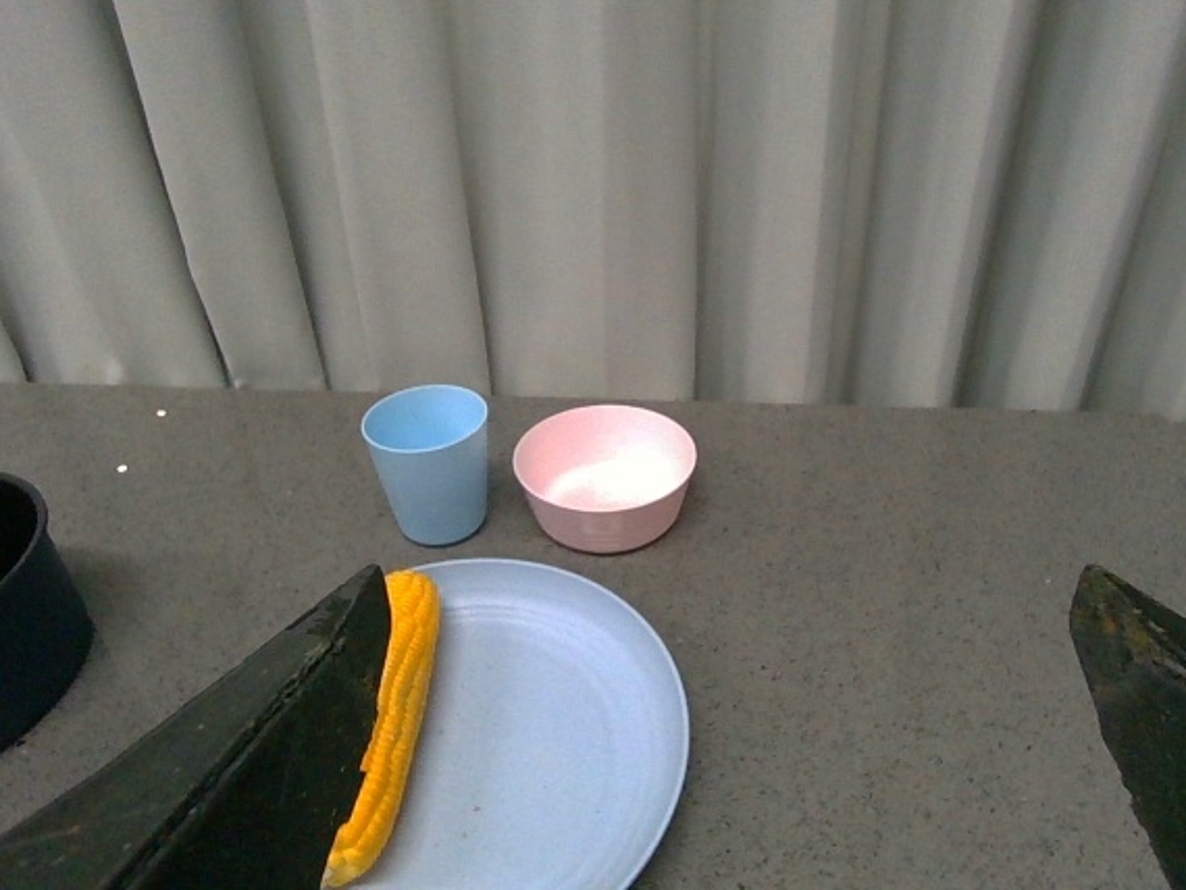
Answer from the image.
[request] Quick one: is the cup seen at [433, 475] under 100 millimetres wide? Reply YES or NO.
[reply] YES
